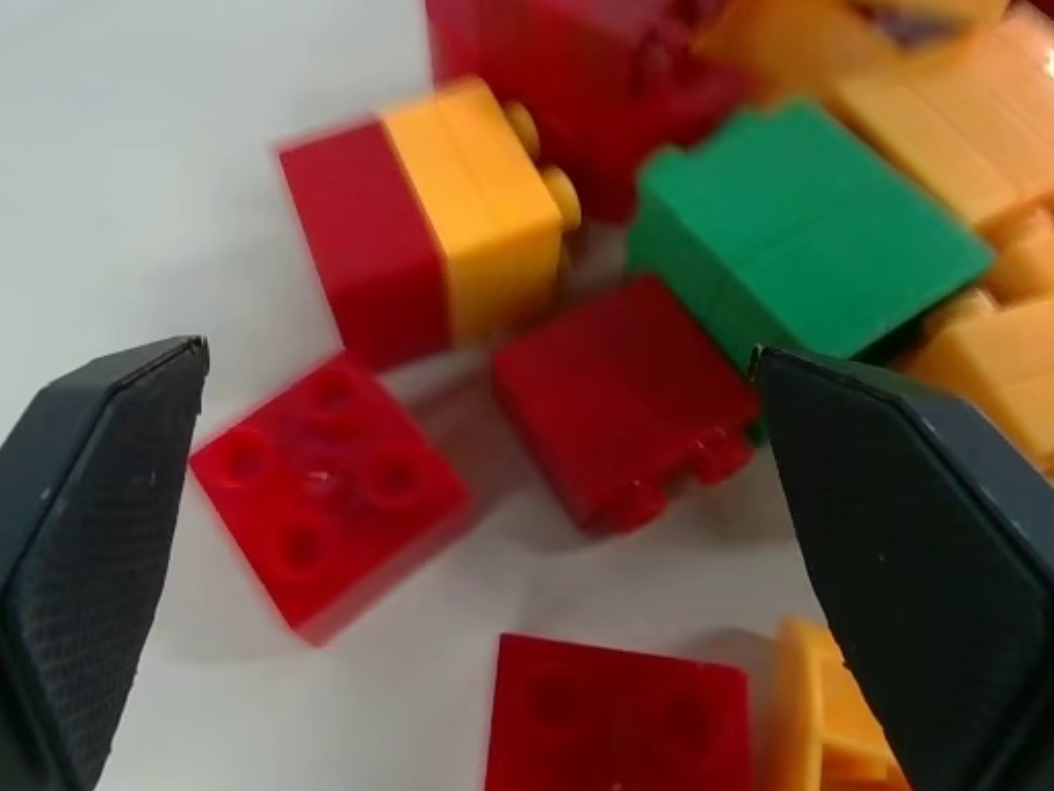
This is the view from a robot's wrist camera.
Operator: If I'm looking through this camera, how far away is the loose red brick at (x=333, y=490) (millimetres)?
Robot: 121 millimetres
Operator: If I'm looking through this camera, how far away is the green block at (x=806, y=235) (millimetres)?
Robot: 119 millimetres
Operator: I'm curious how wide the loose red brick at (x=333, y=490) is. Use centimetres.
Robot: 3.2 centimetres
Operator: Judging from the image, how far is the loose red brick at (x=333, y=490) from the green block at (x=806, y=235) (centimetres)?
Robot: 7.9 centimetres
